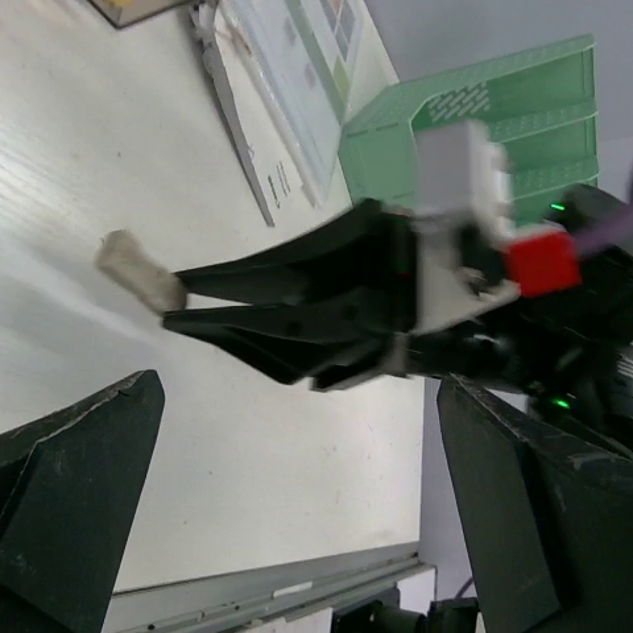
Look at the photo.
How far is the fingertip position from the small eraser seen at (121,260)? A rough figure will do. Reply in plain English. The distance from the fingertips to the small eraser seen at (121,260) is 13cm.
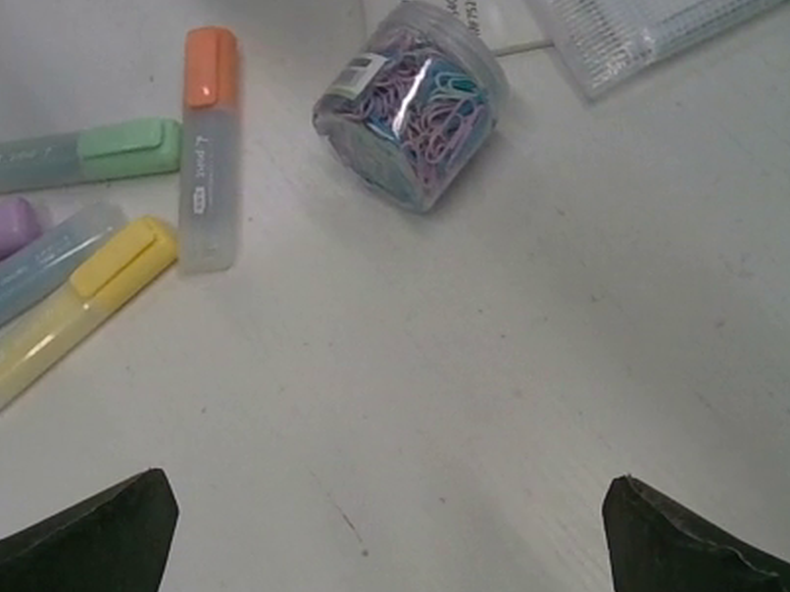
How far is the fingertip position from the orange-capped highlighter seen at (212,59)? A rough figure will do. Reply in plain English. The distance from the fingertips to the orange-capped highlighter seen at (212,59) is 27cm.
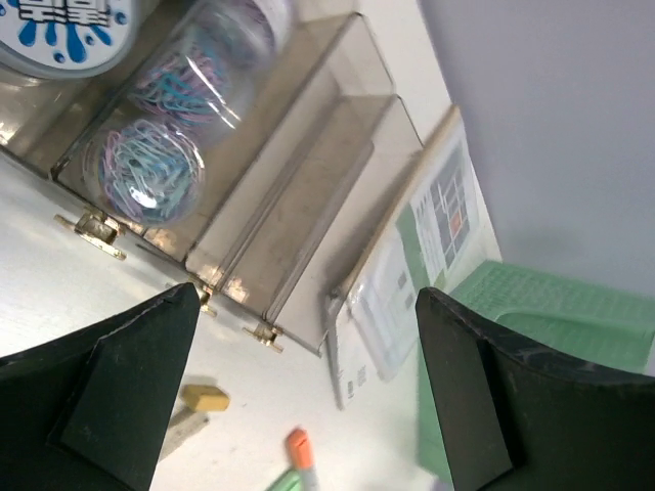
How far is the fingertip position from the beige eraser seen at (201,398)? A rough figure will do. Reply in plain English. The distance from the fingertips to the beige eraser seen at (201,398) is 21cm.
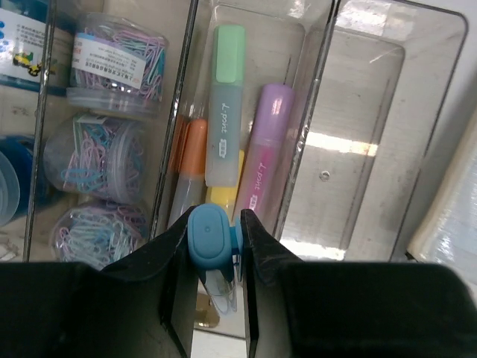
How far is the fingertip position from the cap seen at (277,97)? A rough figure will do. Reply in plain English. The distance from the fingertips to the cap seen at (277,97) is 11cm.
